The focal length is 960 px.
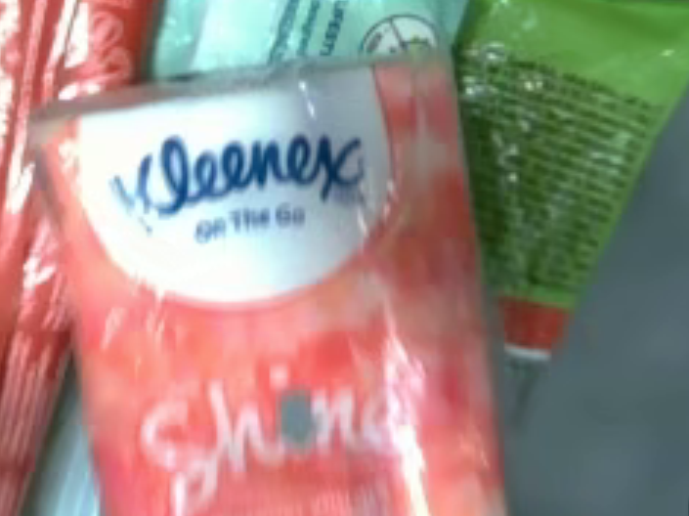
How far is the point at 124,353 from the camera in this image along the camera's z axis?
0.118 metres

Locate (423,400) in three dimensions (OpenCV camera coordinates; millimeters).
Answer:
(9, 18, 125)

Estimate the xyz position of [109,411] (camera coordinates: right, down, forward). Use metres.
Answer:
(-0.030, 0.019, 0.120)

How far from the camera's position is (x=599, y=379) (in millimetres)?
195

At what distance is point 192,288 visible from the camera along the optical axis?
0.117m

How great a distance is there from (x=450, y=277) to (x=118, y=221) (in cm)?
4.3

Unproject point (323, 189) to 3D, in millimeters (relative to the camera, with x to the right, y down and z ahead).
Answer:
(-3, -9, 119)

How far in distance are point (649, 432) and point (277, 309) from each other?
0.353ft

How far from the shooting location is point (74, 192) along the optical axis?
0.115 meters

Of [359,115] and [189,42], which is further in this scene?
[189,42]

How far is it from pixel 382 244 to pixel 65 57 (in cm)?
5.5

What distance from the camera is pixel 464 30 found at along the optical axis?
159mm

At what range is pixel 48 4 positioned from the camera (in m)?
0.134

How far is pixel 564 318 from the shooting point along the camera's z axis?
17.8 centimetres

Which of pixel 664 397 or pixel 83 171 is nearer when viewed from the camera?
pixel 83 171

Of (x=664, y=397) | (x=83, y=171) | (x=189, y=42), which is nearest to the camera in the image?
(x=83, y=171)

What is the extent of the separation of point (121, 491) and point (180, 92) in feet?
0.168

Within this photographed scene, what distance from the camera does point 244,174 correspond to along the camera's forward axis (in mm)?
116

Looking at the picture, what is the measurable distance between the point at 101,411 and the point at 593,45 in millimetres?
102

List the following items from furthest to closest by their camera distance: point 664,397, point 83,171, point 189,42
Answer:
point 664,397
point 189,42
point 83,171

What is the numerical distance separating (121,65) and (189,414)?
0.053 meters

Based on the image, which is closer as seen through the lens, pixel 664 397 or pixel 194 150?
pixel 194 150

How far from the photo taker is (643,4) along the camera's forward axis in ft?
0.545
